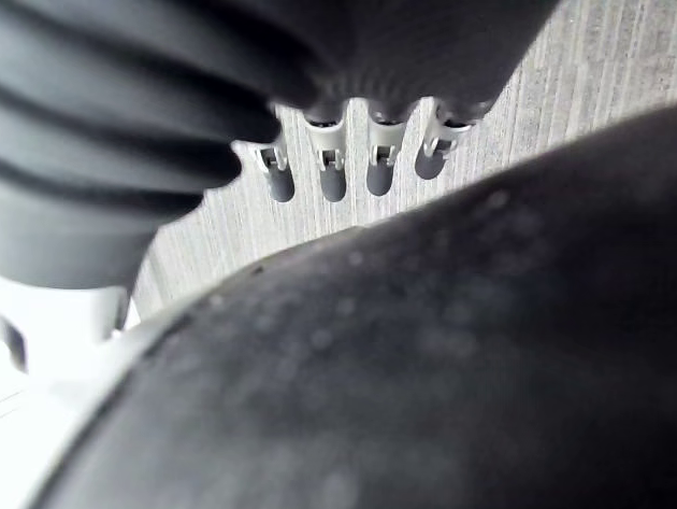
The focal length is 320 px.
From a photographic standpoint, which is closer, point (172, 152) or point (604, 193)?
point (604, 193)

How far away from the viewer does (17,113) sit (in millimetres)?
67

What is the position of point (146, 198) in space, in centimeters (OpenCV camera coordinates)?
(-5.6, -1.6, 9.3)

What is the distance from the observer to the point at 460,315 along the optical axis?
0.065 m

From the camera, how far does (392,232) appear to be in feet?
0.233

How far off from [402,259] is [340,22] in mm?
51

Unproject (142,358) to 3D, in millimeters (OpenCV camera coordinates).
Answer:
(-44, 23, 69)

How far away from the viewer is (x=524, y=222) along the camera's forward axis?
6.3 centimetres

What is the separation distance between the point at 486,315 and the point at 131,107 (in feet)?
0.282

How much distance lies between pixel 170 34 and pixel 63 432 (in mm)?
82

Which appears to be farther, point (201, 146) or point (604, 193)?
point (201, 146)

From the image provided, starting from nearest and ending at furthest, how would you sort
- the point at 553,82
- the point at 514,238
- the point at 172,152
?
1. the point at 514,238
2. the point at 172,152
3. the point at 553,82

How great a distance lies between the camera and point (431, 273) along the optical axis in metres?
0.066

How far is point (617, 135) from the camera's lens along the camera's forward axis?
0.235 feet

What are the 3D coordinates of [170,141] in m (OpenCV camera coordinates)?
(-0.042, -0.028, 0.082)

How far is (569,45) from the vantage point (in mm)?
451

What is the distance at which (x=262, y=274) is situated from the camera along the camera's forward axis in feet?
0.260

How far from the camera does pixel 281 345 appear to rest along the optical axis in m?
0.062

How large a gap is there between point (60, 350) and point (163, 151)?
5.50 inches

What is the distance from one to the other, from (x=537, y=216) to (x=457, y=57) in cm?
3.7

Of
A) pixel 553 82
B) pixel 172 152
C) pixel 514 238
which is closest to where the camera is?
pixel 514 238

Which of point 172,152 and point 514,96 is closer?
point 172,152

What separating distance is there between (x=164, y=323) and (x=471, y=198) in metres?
0.075
